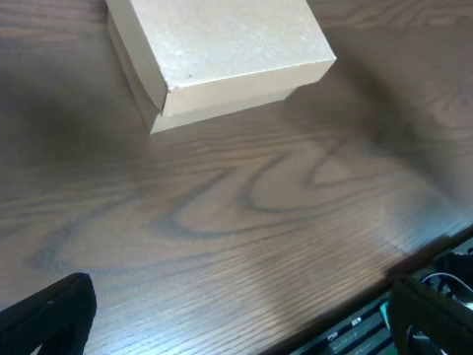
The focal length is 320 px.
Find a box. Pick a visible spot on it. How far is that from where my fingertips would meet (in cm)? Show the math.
Where the fingertips would meet: pixel (235, 291), depth ≈ 9.5 cm
Box: pixel (218, 55), depth ≈ 28.2 cm
Ahead = object depth − fingertip depth = 28.2 − 9.5 = 18.7 cm
Right of the fingertips ≈ -1.7 cm
Down from the fingertips ≈ -14.1 cm
Distance = √(ahead² + right² + down²) = √(18.7² + (-1.7)² + (-14.1)²) = 23.5 cm
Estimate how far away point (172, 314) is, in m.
0.312
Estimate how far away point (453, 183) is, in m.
0.545
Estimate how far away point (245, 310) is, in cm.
34.3
